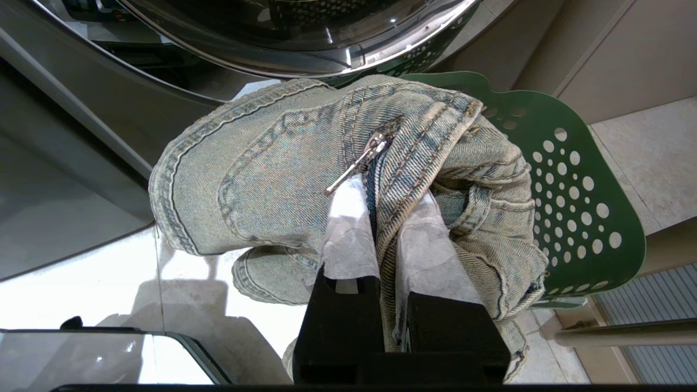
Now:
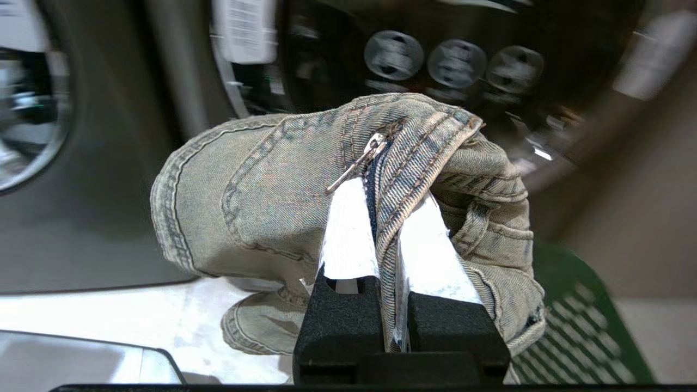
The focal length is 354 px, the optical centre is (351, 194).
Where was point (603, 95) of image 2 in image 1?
out of view
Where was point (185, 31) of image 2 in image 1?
out of view
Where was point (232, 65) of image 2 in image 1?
out of view
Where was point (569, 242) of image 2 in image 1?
[545, 80]
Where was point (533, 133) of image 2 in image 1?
out of view
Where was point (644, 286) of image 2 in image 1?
[629, 107]
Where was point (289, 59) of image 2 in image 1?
out of view
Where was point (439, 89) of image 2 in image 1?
out of view
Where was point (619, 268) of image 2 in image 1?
[602, 95]
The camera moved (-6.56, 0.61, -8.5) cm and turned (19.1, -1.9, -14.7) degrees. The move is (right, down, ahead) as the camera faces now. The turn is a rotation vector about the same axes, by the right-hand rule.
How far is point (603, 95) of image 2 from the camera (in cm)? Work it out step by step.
Same point in image 1: out of view, so can't triangulate
Estimated depth ≈ 44.8 cm
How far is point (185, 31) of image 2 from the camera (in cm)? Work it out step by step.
Same point in image 1: out of view, so can't triangulate
Estimated depth ≈ 36.6 cm
